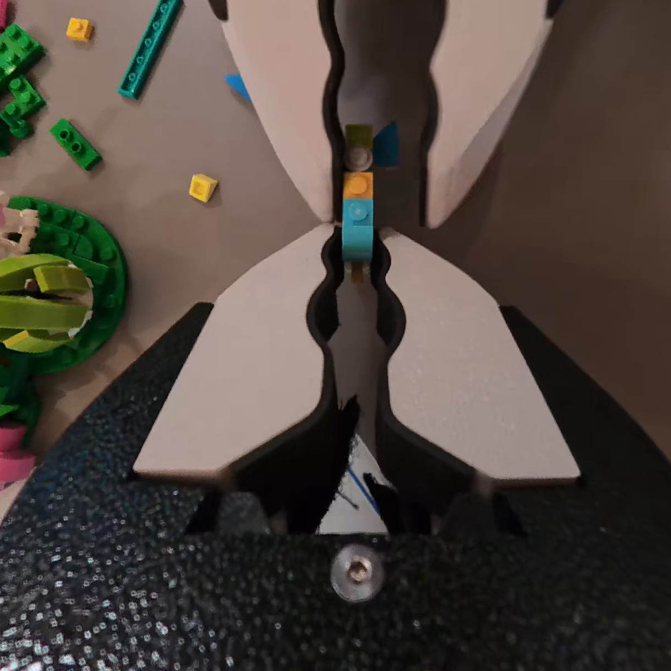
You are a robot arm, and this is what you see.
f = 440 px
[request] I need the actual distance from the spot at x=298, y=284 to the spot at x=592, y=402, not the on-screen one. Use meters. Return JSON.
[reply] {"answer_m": 0.062}
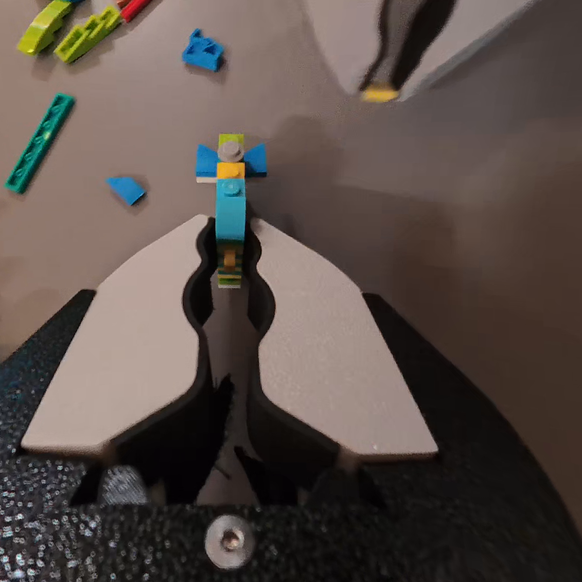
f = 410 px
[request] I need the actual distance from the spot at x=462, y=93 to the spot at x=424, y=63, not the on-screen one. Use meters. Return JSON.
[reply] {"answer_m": 0.070}
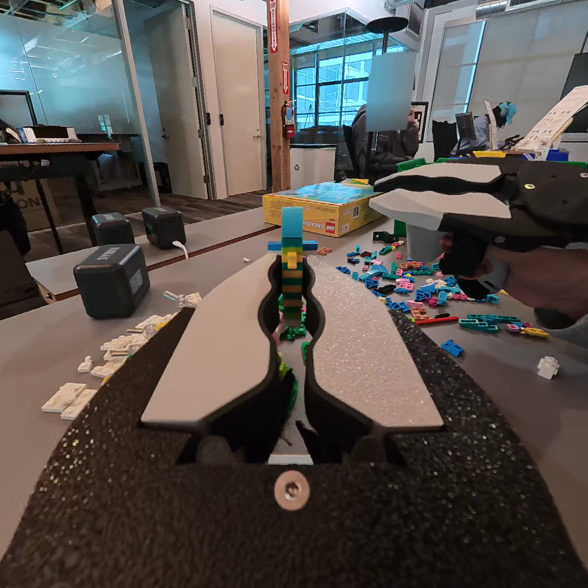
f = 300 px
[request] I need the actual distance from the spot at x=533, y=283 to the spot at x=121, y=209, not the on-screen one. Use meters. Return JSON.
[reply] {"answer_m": 4.278}
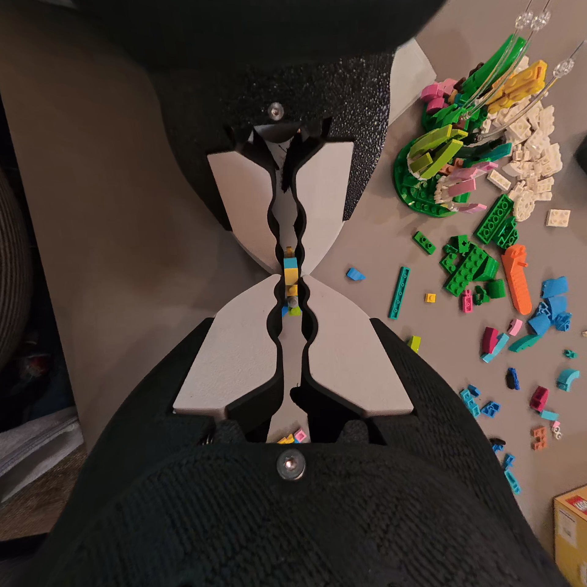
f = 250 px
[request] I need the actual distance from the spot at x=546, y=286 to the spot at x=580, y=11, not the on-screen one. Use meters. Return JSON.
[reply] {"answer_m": 0.266}
